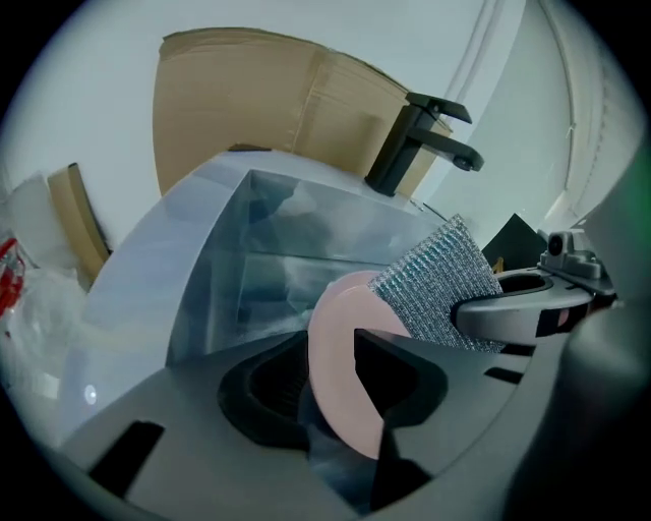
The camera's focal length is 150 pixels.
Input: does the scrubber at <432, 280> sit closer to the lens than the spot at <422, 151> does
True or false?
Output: True
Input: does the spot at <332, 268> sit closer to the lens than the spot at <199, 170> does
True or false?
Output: False
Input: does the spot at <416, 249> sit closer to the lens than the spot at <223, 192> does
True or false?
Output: False
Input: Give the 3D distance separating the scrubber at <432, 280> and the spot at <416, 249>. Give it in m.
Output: 0.029 metres
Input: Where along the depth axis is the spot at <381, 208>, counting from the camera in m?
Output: 0.209 metres
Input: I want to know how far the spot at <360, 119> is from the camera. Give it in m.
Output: 0.217 metres
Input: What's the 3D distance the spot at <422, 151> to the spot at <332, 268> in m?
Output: 0.328 metres
